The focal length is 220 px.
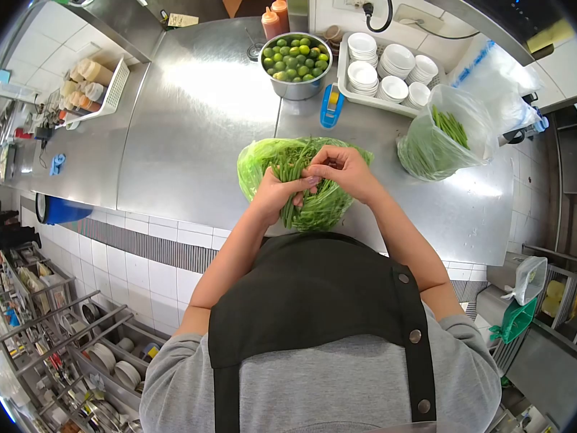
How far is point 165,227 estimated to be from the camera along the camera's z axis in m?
1.508

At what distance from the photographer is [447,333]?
0.186m

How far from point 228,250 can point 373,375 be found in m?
0.299

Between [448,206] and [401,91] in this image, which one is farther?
[448,206]

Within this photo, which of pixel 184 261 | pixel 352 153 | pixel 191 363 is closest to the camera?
pixel 191 363

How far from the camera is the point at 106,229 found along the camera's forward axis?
5.112 ft

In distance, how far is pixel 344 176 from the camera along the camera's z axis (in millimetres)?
356

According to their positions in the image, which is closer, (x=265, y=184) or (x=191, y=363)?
(x=191, y=363)

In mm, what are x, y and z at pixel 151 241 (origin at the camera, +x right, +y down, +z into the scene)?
(-1104, 196, 1533)

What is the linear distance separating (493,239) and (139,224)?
2191 millimetres

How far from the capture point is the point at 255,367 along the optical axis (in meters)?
0.163

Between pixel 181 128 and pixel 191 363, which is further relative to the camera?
pixel 181 128

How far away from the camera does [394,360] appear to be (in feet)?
0.515

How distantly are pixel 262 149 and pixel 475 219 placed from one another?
69.6 centimetres

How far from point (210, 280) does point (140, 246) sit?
5.242 feet

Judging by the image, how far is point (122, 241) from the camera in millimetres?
1568

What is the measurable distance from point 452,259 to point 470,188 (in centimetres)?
23.5

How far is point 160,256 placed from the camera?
1.557 m

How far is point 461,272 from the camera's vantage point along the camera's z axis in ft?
4.465

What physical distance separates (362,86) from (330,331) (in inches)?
21.01

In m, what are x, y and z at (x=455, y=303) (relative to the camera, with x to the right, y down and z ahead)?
(0.302, 0.155, 0.294)

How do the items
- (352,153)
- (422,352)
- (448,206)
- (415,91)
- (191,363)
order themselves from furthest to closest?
(448,206), (415,91), (352,153), (191,363), (422,352)

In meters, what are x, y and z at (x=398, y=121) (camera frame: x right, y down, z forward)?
(0.308, -0.271, 0.530)
